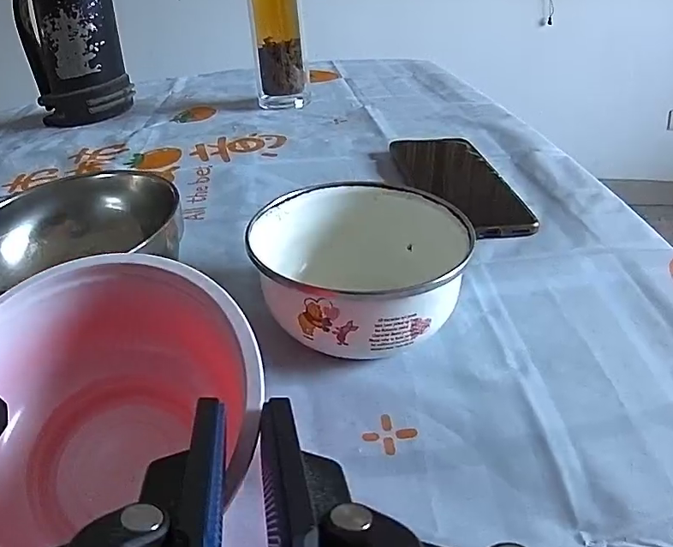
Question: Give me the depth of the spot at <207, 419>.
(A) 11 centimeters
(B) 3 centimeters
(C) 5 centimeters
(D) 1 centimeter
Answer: A

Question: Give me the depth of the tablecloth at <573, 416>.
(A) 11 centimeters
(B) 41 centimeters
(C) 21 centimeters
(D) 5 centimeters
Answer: C

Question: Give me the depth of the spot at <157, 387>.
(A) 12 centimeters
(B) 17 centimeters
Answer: B

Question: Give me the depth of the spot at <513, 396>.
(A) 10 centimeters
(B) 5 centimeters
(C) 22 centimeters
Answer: C

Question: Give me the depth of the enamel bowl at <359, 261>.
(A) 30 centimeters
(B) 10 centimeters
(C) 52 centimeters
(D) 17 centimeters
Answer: A

